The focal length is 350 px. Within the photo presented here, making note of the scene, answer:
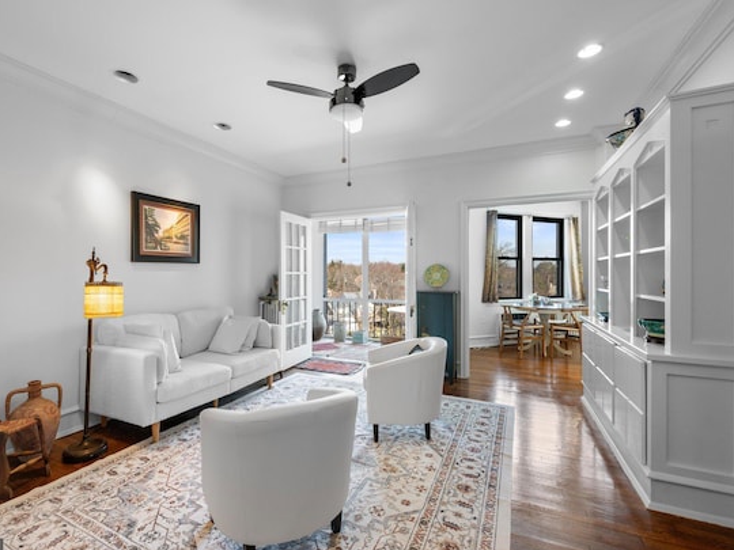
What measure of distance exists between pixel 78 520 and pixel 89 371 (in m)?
1.03

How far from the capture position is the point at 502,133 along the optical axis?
4.12 metres

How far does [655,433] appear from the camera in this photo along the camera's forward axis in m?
2.16

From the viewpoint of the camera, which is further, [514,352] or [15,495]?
[514,352]

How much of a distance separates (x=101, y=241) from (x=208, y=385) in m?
1.65

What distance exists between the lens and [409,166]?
5055mm

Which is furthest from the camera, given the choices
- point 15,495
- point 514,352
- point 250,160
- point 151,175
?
point 514,352

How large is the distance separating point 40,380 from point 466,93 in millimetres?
4132

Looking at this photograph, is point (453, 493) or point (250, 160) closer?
point (453, 493)

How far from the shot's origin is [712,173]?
2.07m

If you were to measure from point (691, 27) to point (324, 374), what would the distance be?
453cm

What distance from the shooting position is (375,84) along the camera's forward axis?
7.92 feet

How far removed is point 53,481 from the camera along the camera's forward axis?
7.02ft

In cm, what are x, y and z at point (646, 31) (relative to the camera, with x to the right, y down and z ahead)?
(179, -157, 244)

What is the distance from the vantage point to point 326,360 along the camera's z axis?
5426 millimetres

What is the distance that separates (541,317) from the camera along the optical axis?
21.1ft

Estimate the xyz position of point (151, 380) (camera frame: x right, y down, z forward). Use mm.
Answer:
(-1668, 818, 2615)

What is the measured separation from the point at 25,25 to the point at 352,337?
5.97m

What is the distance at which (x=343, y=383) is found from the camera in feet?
14.3

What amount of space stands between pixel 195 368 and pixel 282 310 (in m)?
1.69

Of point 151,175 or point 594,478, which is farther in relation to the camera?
point 151,175

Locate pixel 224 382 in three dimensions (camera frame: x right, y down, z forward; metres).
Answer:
(-1.37, 1.03, 3.30)

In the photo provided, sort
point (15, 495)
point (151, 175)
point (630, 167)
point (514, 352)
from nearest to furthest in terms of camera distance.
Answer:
point (15, 495)
point (630, 167)
point (151, 175)
point (514, 352)
